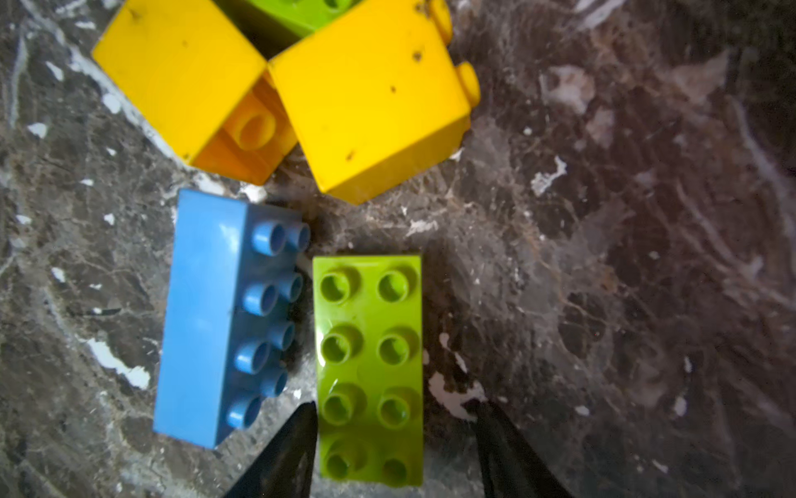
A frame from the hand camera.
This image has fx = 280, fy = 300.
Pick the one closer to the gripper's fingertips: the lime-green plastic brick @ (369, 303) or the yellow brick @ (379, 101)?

The lime-green plastic brick.

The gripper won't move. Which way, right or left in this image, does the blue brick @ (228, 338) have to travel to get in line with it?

Right.

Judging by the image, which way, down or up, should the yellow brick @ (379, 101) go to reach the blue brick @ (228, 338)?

Down.

